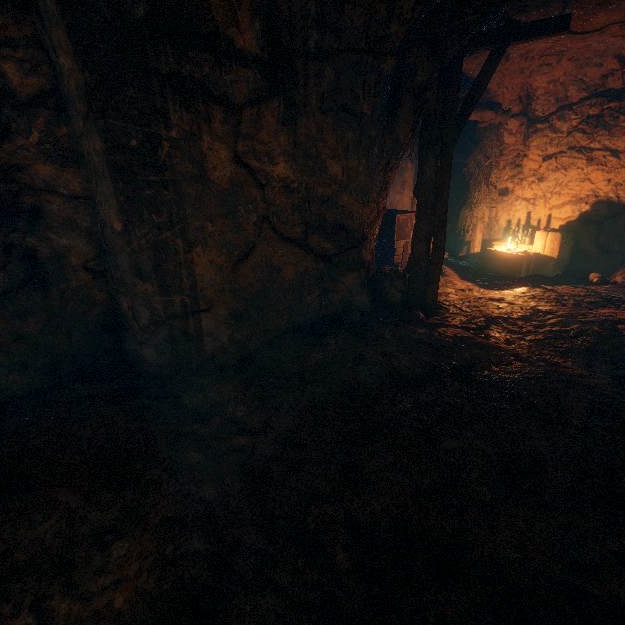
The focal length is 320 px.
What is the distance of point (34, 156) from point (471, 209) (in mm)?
9667

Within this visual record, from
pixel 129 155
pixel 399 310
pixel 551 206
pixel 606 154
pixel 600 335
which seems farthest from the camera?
pixel 551 206

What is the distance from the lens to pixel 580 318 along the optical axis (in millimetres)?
5159

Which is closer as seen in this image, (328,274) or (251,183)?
(251,183)

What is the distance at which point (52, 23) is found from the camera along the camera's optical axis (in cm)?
311

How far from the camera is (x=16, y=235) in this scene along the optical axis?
4.24 m

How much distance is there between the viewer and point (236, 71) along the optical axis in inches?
141

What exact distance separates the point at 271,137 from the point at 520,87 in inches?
283

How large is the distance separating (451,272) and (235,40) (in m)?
7.09

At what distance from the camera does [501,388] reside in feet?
11.9

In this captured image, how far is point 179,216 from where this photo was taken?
12.2 feet

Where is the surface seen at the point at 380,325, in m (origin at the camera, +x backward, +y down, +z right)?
(-5.38, 0.22, 1.14)

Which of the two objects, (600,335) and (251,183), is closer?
(251,183)

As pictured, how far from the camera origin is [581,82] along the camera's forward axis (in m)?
6.94

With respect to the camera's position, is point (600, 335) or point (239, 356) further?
point (600, 335)

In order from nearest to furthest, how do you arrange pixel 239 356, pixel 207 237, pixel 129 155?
pixel 129 155
pixel 207 237
pixel 239 356

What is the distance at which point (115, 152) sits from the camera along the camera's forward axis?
3380mm

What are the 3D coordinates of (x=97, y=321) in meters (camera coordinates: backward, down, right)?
(-4.87, 0.14, -3.28)

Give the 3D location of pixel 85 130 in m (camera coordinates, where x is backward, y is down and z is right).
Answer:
(-3.49, -1.99, -2.48)

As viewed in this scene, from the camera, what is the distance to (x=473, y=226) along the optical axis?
9.43m

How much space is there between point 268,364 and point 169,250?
1893 millimetres

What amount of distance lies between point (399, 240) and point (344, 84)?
480cm

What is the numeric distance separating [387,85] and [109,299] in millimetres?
5071
